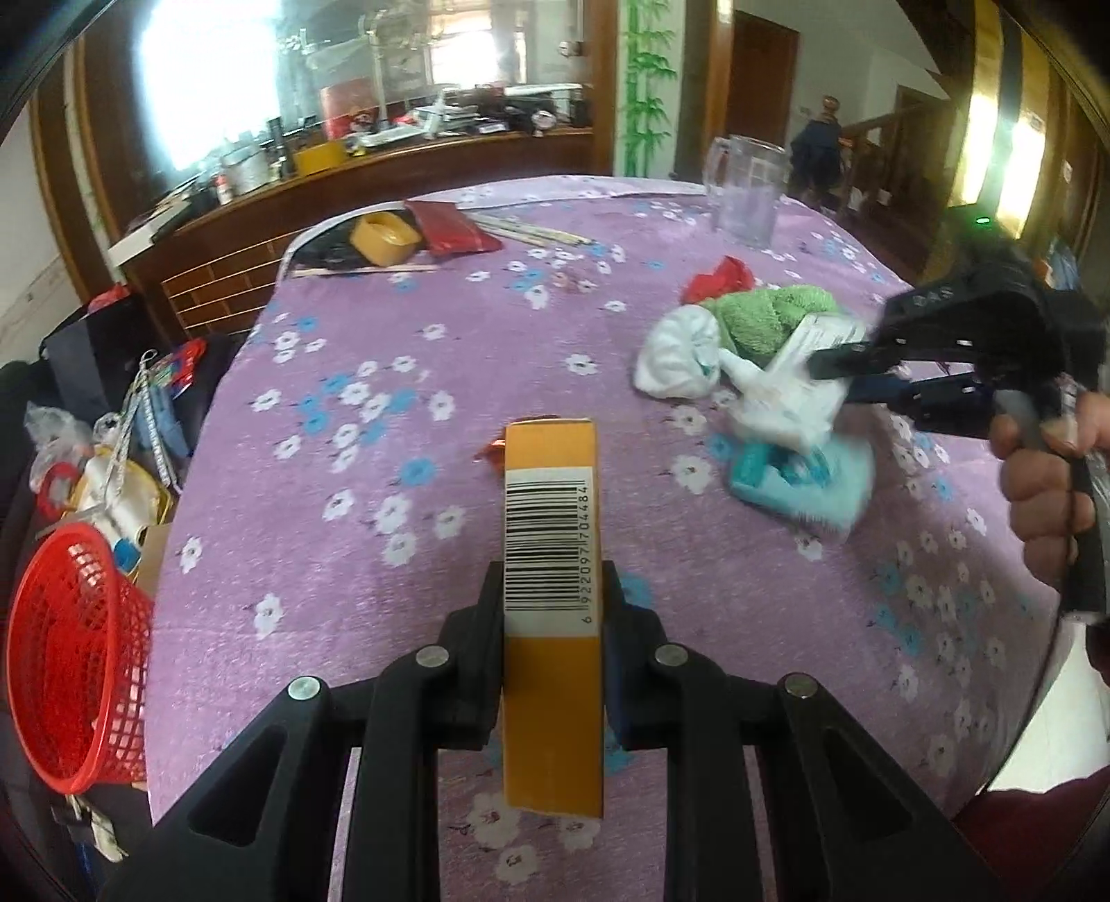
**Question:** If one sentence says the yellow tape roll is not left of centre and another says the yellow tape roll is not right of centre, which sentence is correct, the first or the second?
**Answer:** the second

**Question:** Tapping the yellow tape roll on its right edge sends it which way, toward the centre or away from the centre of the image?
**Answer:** away from the centre

